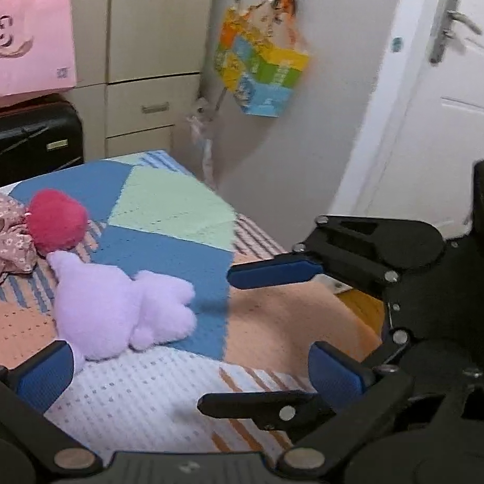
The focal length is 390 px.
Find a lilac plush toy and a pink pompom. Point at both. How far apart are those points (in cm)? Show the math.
Lilac plush toy: pixel (108, 312), depth ≈ 24.5 cm
Pink pompom: pixel (55, 220), depth ≈ 31.3 cm
Offset across the image ≈ 8.8 cm
Depth offset = 31.3 - 24.5 = 6.8 cm
Straight-line distance = √(offset across the image² + depth offset²) = √(8.8² + 6.8²) = 11.1 cm
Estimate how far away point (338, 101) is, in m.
0.777
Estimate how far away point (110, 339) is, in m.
0.245
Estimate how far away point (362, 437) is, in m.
0.068
